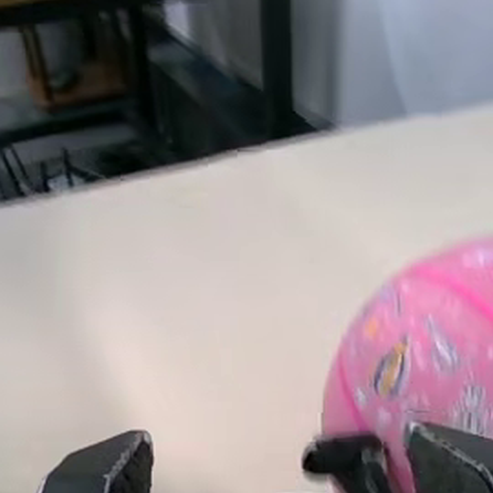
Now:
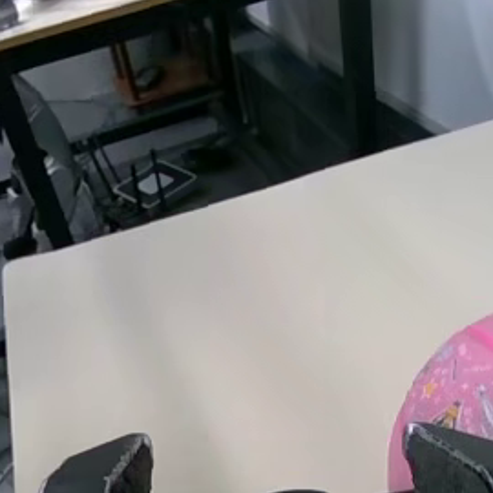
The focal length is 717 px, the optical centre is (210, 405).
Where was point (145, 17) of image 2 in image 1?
[63, 1]
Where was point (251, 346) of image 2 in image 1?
[169, 314]
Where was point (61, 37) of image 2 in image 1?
out of view
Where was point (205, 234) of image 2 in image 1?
[122, 206]
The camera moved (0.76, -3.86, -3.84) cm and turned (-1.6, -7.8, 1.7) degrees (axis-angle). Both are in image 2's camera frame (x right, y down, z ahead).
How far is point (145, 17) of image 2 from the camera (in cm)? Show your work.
In image 1: (63, 1)
Lens distortion: too large to triangulate
Estimated depth: about 135.3 cm
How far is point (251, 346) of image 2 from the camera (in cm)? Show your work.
In image 1: (169, 314)
Lens distortion: small
Without the rotation = (169, 314) rotated by (1.6, 7.8, -1.7) degrees = (264, 293)
Shift in y = 293 - 346 = -53 px
Pixels from centre = 293 - 405 = -112 px
Depth = (focal length * move down - pixels from centre * move ahead) / shift = (717 * (-3.86) - (-112) * (-3.84)) / (-53) = (-2767.62 - 430.08) / (-53) = -3197.7 / (-53) = 60.3 cm
